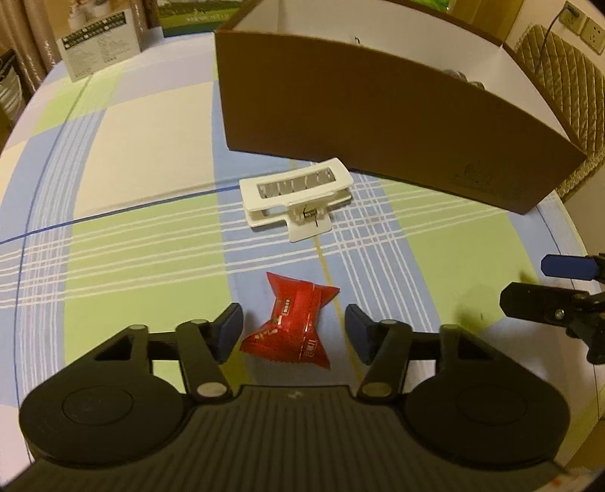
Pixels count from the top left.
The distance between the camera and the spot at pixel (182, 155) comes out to 244 mm.
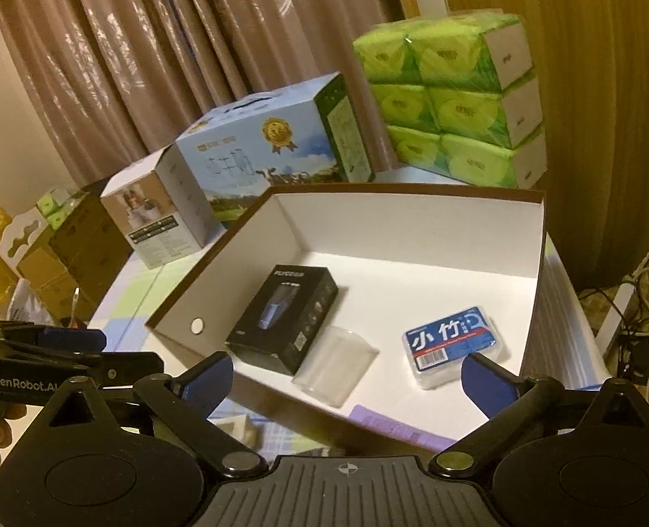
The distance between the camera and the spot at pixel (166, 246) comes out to 646 mm.
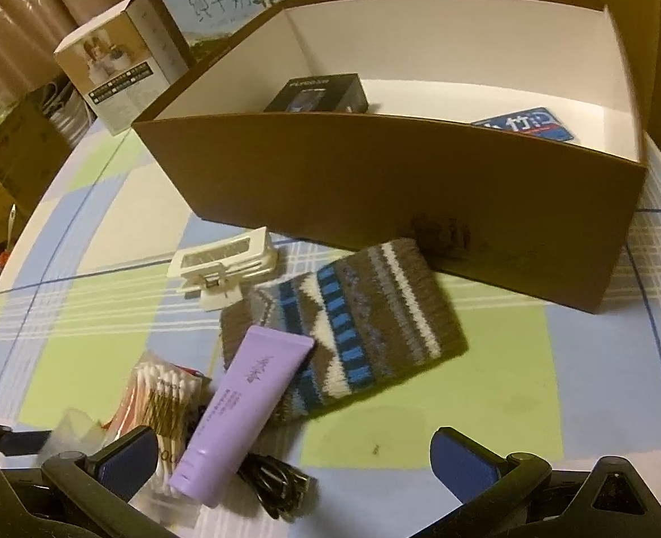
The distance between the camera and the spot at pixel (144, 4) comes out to 516 mm.
